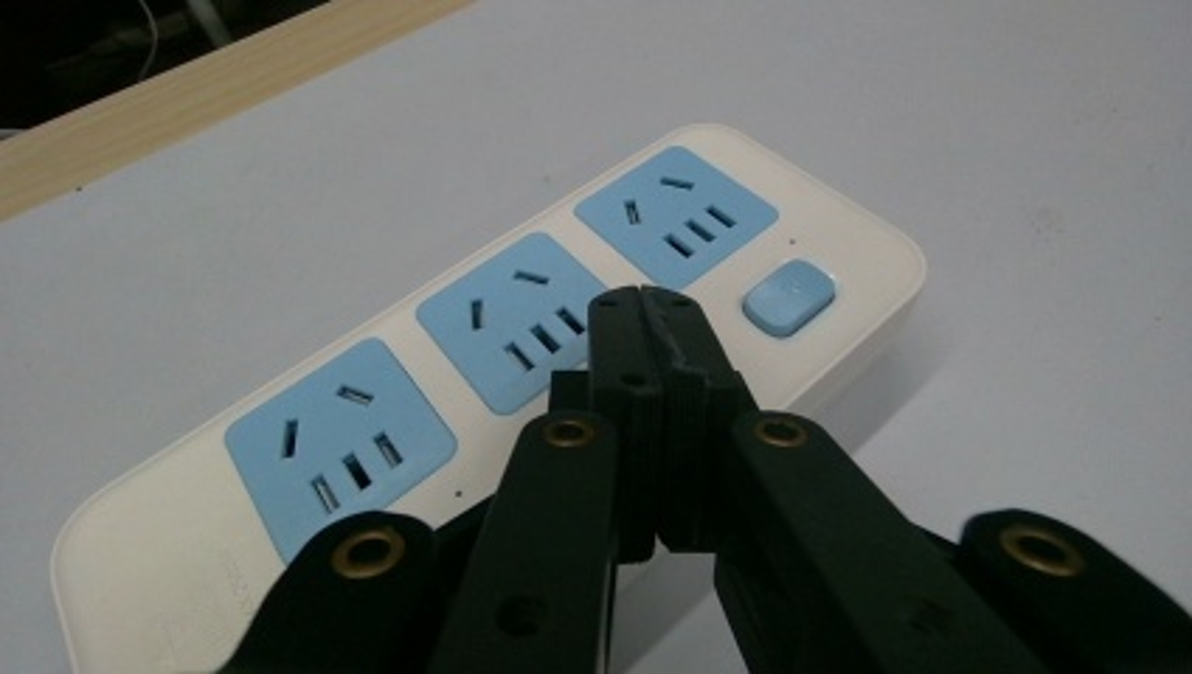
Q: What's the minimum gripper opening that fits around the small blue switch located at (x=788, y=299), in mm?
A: 12 mm, roughly.
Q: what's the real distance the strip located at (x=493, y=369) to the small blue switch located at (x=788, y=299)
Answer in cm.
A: roughly 5.9 cm
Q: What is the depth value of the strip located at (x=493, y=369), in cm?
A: It's 11.6 cm away.
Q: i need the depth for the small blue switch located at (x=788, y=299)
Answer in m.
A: Approximately 0.119 m.
